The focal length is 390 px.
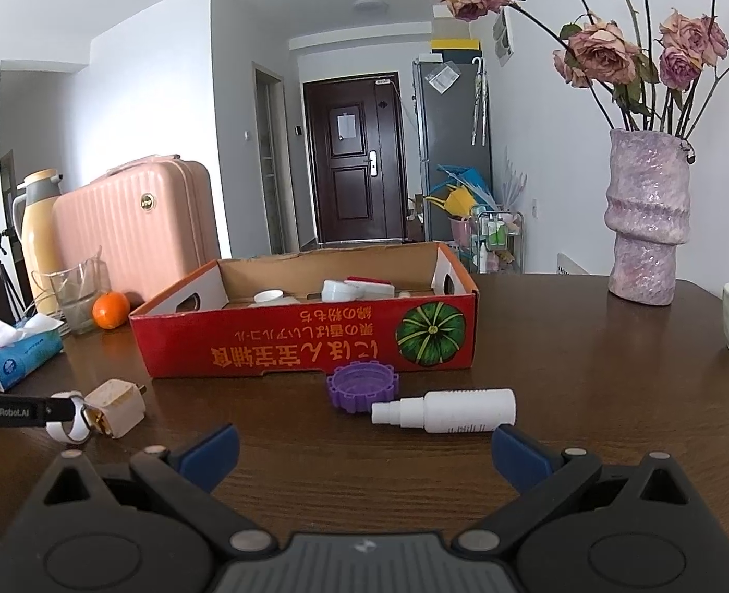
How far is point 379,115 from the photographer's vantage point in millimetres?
4357

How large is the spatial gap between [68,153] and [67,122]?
12.85 inches

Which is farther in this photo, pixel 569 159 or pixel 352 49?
pixel 352 49

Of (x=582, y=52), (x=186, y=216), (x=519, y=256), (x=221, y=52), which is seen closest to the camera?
(x=582, y=52)

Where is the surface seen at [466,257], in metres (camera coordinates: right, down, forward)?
(0.635, -0.251, 2.358)

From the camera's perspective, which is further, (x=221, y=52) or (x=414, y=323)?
(x=221, y=52)

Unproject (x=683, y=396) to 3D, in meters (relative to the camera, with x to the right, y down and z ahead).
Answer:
(0.277, 0.078, 0.243)

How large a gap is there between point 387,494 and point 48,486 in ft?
0.61

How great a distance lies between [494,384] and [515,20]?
81.06 inches

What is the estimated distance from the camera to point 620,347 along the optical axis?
1.115ft

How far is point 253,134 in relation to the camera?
319.5 cm

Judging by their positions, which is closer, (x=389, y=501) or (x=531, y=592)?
(x=531, y=592)

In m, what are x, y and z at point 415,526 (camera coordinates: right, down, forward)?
(0.027, 0.120, 0.176)

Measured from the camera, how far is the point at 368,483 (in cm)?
21.1

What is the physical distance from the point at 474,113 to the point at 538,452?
120.92 inches

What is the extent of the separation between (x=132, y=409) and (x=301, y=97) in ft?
15.97

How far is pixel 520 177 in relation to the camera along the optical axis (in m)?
1.96

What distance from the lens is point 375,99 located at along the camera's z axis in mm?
4295

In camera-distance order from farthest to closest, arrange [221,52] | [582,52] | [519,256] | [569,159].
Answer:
[221,52] → [519,256] → [569,159] → [582,52]

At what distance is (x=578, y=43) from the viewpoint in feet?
0.94

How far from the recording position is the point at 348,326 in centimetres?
31.9

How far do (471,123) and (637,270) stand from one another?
265.3 centimetres

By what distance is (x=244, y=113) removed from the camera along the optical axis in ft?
9.80
